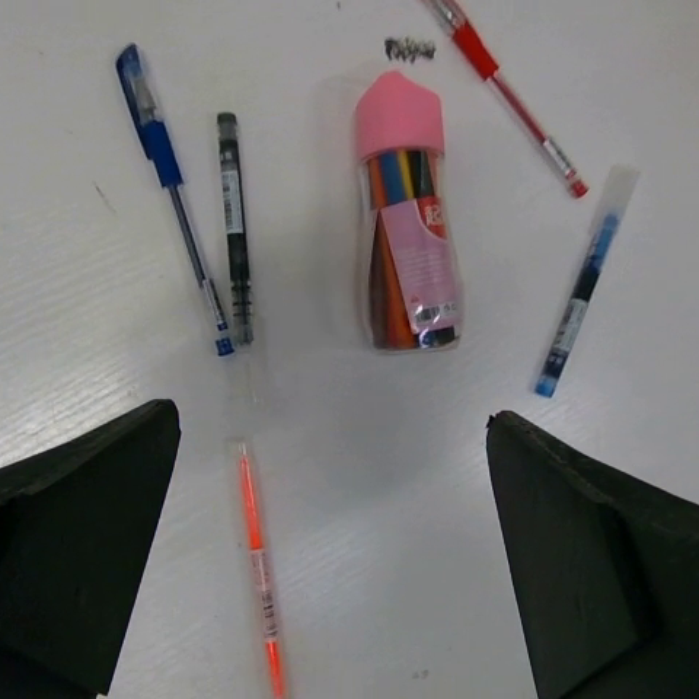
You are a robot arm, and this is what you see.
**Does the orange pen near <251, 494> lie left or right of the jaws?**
left

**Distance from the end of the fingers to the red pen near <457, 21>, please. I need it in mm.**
252 millimeters

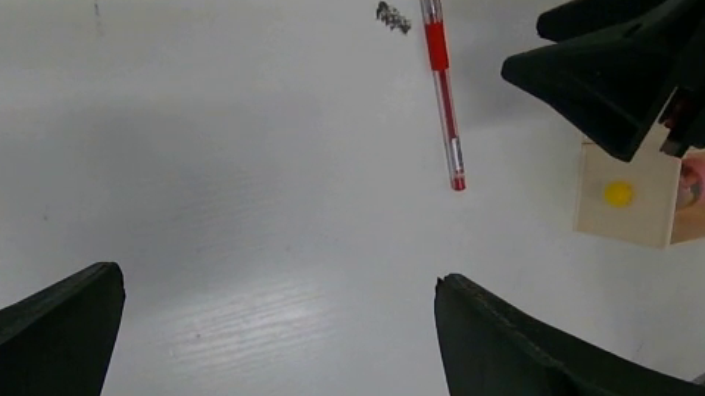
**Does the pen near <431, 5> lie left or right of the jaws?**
right

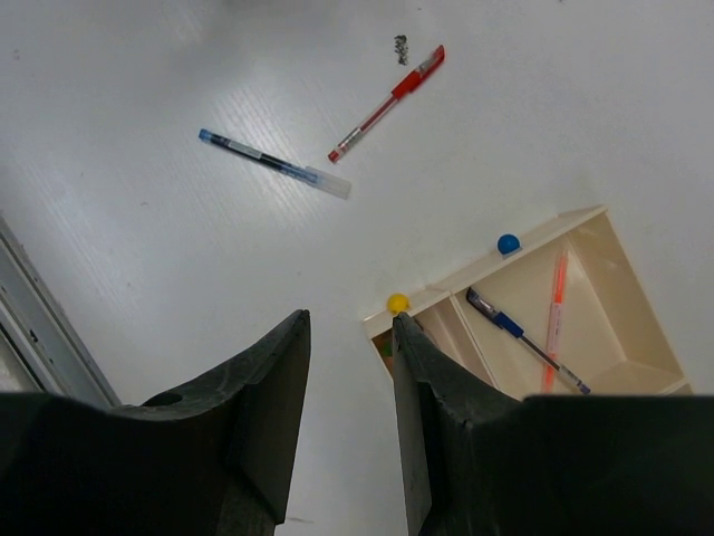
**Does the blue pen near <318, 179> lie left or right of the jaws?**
left

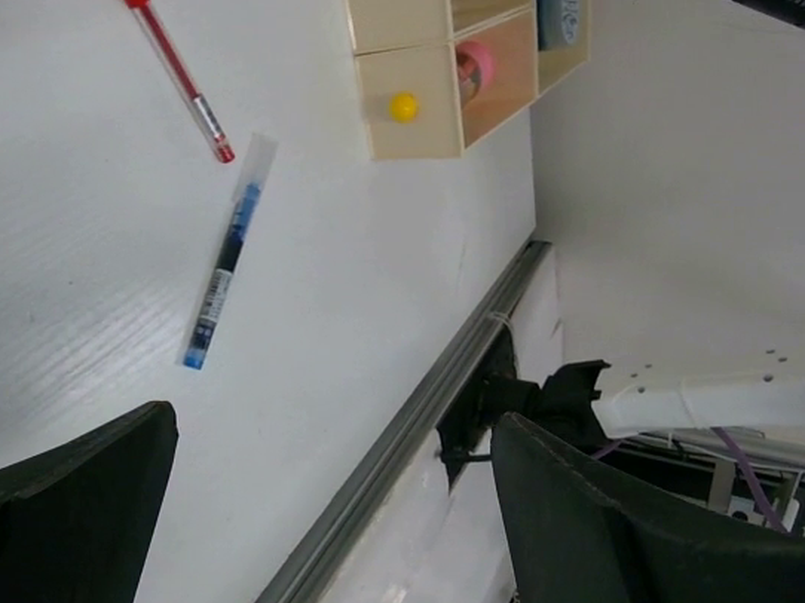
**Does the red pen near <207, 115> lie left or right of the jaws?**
left

